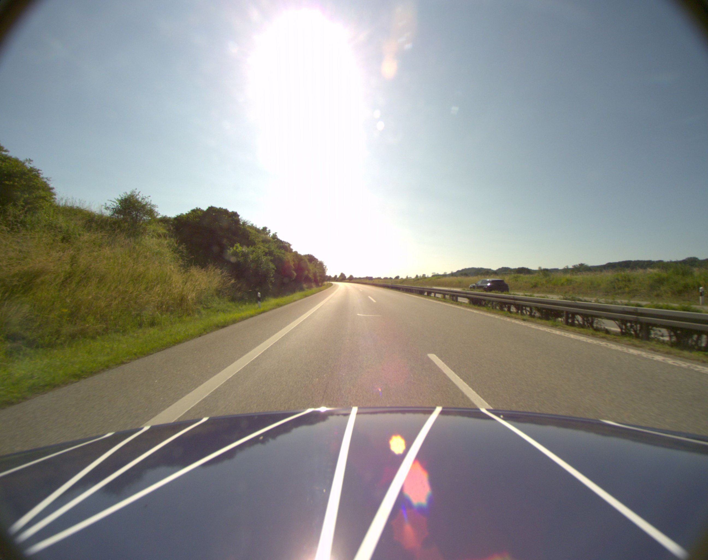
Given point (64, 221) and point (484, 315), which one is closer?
point (484, 315)

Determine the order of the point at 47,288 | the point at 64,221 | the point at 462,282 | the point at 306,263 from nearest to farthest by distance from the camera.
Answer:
the point at 47,288
the point at 64,221
the point at 306,263
the point at 462,282

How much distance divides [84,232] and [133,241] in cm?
243

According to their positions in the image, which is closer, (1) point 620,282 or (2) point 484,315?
(2) point 484,315

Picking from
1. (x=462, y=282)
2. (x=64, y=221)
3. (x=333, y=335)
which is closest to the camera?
(x=333, y=335)

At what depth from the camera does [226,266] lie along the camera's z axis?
21.7m

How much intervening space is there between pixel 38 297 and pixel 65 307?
69 centimetres

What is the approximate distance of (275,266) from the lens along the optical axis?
29.8 meters

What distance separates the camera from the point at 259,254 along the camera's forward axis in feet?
77.0

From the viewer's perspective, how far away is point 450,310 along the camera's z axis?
11.8 meters

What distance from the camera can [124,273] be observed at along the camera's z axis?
11214 millimetres

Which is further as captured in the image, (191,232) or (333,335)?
(191,232)

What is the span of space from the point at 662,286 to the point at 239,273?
34445mm

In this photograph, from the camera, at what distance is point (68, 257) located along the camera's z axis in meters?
9.01

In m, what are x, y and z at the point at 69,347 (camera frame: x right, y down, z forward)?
(-8.39, 1.89, 7.30)

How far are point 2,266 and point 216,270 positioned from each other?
42.2 feet

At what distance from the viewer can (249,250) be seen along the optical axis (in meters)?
22.9

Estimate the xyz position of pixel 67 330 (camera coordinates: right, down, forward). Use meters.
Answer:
(-8.87, 1.46, 7.66)

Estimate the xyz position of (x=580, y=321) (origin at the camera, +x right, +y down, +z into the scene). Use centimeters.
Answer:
(654, 111, 723)

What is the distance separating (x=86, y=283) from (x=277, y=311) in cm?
771

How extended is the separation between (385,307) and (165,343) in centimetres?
1021

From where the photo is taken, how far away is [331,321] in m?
10.0

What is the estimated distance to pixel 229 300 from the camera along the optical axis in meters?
17.5
